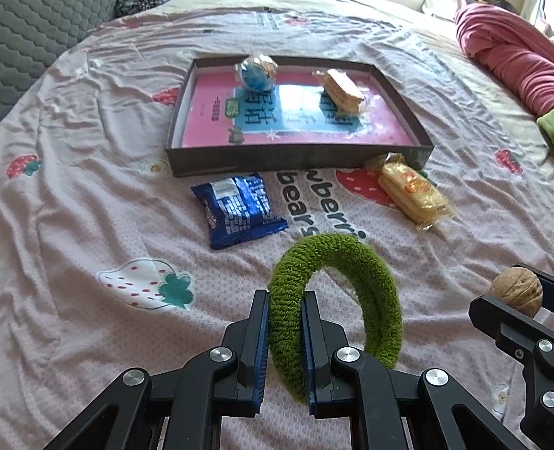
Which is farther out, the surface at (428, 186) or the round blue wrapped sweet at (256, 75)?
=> The round blue wrapped sweet at (256, 75)
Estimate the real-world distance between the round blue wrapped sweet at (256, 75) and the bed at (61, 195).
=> Roughly 0.282 m
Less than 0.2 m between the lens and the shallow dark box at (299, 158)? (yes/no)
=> No
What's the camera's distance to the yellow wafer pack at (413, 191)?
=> Roughly 0.252 m
